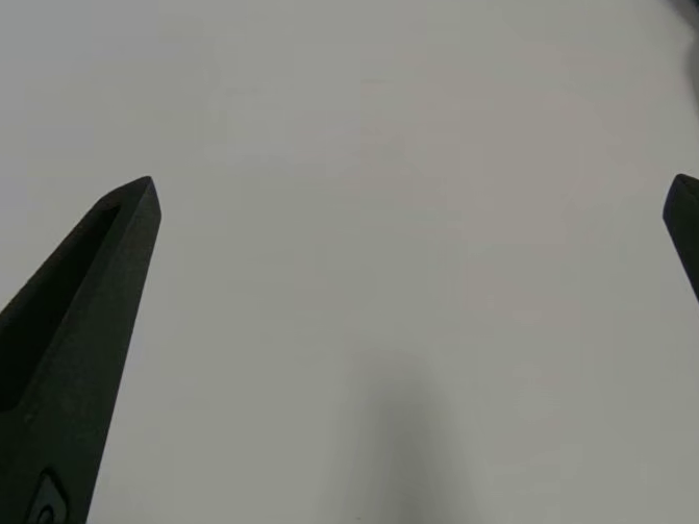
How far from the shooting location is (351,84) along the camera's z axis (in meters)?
0.332

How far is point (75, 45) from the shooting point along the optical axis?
14.25 inches

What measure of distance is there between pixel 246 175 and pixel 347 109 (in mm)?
65

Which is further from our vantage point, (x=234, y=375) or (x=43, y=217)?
(x=43, y=217)

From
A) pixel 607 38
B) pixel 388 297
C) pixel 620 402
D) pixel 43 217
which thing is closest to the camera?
pixel 620 402

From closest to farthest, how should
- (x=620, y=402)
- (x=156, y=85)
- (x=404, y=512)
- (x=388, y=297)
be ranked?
(x=404, y=512) → (x=620, y=402) → (x=388, y=297) → (x=156, y=85)

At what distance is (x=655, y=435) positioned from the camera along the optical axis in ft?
0.647

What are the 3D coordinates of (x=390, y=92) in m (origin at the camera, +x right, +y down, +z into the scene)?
(0.020, -0.084, 0.327)

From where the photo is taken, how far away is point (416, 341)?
0.222m

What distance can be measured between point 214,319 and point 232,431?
44mm

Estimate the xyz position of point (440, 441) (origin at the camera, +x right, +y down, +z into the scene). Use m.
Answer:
(0.026, 0.052, 0.197)

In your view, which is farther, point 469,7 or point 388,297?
point 469,7

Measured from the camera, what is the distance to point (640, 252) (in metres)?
0.249

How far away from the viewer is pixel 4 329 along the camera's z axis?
3.31 inches

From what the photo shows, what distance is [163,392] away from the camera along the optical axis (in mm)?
210

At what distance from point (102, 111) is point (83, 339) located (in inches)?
10.13

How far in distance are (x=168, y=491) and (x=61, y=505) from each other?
0.377 ft

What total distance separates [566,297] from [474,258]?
3.5cm

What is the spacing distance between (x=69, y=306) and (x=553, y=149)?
0.811 ft

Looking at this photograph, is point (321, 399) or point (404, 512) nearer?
point (404, 512)

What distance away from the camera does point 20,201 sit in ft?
0.891

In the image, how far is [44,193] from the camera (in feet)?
0.905

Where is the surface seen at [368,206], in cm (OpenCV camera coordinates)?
(0.8, -2.2, 26.8)
